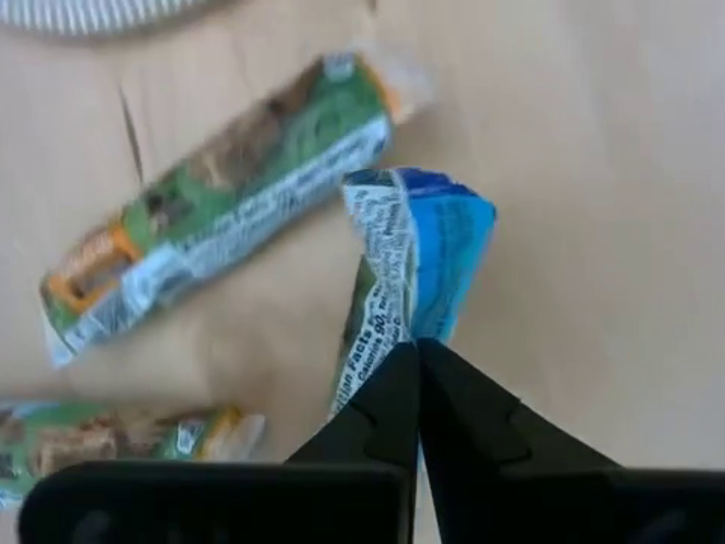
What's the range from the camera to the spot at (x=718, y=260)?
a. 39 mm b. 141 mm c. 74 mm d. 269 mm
b. 141 mm

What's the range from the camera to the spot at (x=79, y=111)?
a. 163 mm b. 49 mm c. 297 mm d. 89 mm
a. 163 mm

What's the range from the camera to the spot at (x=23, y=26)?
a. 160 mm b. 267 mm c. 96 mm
a. 160 mm

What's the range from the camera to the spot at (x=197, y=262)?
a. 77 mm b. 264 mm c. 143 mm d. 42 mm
c. 143 mm

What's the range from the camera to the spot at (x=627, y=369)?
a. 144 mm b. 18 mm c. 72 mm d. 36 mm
a. 144 mm

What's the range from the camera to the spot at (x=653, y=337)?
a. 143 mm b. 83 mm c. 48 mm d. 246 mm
a. 143 mm

